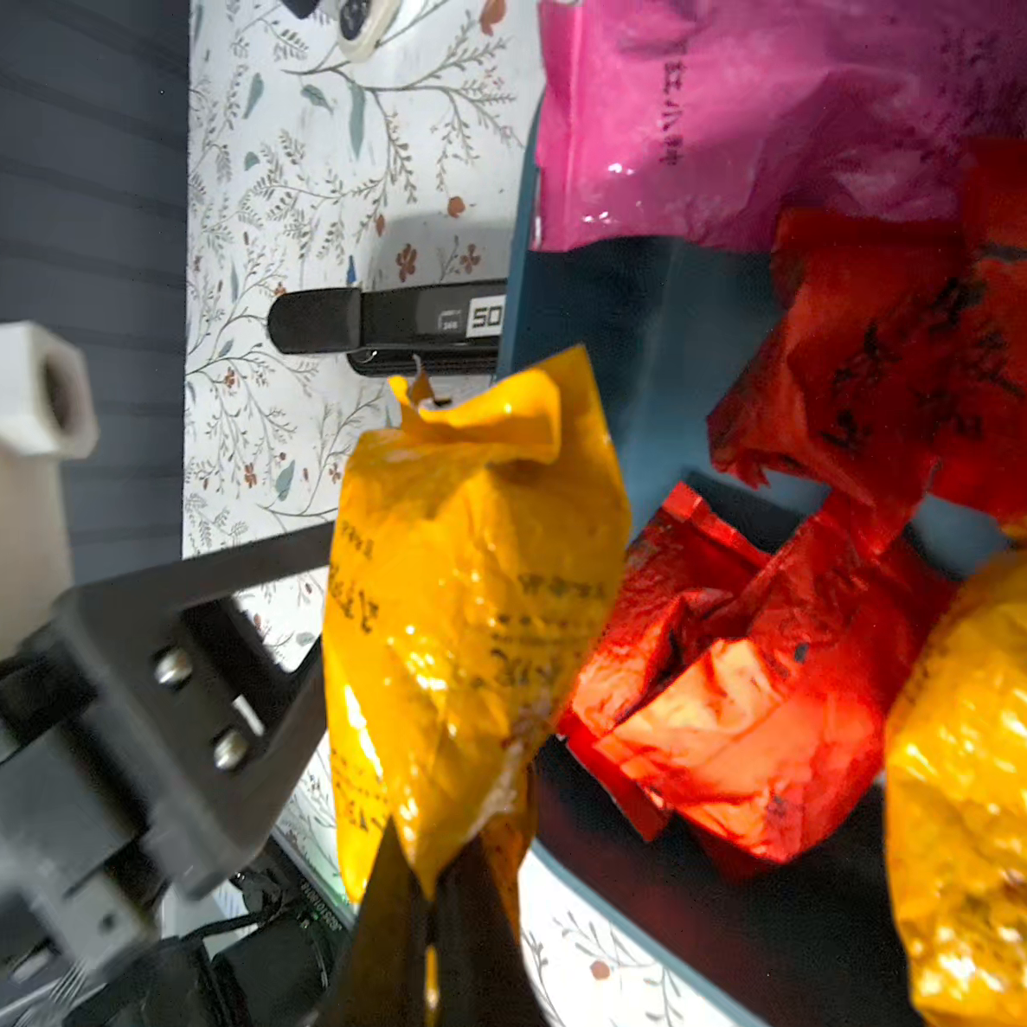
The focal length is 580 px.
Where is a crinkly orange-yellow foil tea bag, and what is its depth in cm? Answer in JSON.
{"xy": [469, 612], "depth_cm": 7.1}
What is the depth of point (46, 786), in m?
0.115
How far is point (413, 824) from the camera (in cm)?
7.2
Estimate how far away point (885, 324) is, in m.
0.132
